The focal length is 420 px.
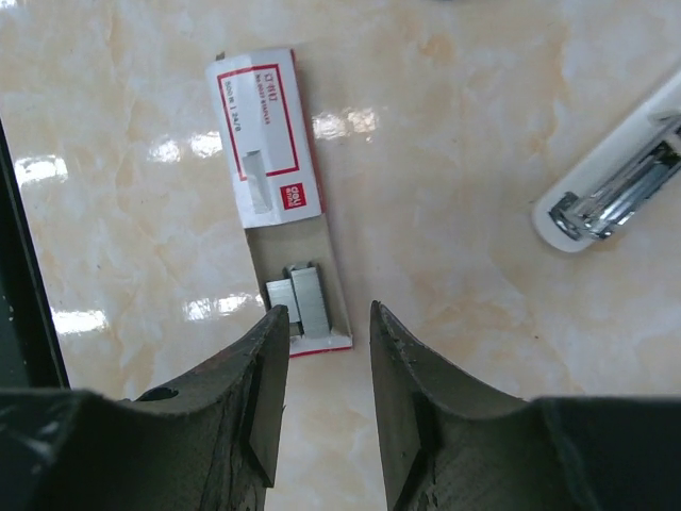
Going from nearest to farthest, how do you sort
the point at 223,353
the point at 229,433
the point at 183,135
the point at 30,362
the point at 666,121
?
1. the point at 229,433
2. the point at 223,353
3. the point at 666,121
4. the point at 183,135
5. the point at 30,362

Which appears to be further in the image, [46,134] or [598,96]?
[46,134]

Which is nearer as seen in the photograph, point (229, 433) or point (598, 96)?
point (229, 433)

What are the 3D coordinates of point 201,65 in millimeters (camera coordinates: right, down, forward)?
(-63, -88, 188)

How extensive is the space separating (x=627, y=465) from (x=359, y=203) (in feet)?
0.557

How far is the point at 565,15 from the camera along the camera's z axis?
0.569 ft

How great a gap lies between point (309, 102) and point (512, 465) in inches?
6.93

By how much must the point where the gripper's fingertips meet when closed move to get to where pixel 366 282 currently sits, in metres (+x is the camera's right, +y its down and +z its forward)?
(0.016, -0.009, 0.053)

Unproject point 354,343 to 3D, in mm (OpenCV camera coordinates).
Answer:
(7, 42, 209)

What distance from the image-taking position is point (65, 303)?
8.51 inches

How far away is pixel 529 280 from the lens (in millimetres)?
197

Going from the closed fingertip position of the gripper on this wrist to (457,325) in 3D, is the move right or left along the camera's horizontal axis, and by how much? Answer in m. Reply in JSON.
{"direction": "right", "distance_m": 0.061}

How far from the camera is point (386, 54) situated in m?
0.182

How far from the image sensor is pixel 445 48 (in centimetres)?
17.9

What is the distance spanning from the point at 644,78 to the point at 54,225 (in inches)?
11.10

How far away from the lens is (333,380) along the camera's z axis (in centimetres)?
21.4

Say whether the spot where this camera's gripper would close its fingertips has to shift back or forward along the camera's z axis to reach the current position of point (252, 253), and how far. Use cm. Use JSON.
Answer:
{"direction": "forward", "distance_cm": 5.1}

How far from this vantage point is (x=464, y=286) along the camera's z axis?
0.654ft

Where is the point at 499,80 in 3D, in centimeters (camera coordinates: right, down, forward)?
(6.9, -7.8, 18.0)

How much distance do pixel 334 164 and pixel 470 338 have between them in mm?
107

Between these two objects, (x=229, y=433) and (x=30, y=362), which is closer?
(x=229, y=433)

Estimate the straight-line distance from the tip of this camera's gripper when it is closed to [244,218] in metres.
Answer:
0.064

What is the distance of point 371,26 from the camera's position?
180mm

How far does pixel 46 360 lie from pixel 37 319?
23 millimetres

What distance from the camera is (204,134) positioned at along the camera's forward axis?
0.636ft

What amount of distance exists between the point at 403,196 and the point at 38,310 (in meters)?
0.199

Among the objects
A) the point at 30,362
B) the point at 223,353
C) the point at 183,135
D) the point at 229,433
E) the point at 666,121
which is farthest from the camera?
the point at 30,362
